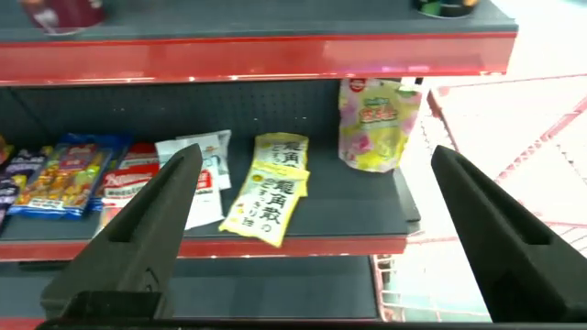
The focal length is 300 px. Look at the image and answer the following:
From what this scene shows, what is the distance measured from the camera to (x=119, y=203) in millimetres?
633

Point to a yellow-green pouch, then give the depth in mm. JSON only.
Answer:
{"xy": [376, 124], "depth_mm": 645}

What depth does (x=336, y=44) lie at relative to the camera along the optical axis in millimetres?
283

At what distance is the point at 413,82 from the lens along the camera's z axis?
24.08 inches

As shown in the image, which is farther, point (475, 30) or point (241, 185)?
point (241, 185)

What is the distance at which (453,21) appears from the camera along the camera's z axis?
277 mm

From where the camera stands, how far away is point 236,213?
0.614 metres

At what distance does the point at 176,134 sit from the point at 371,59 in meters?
0.619

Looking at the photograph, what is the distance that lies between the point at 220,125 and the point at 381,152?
0.394m

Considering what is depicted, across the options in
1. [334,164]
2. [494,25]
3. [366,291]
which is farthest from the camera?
[366,291]

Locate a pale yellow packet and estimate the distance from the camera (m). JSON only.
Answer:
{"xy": [274, 187], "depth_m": 0.653}

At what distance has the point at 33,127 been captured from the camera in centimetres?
77.2

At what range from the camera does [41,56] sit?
29.3 cm

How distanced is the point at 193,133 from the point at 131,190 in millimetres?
210

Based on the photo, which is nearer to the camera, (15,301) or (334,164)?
(334,164)

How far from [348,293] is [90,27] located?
0.878 metres

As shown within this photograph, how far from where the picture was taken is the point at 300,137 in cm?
76.2

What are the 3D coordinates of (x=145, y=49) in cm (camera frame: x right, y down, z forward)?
(-14.1, -11.2, 28.9)

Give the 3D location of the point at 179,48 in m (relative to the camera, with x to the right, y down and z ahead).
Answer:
(-0.108, -0.113, 0.287)
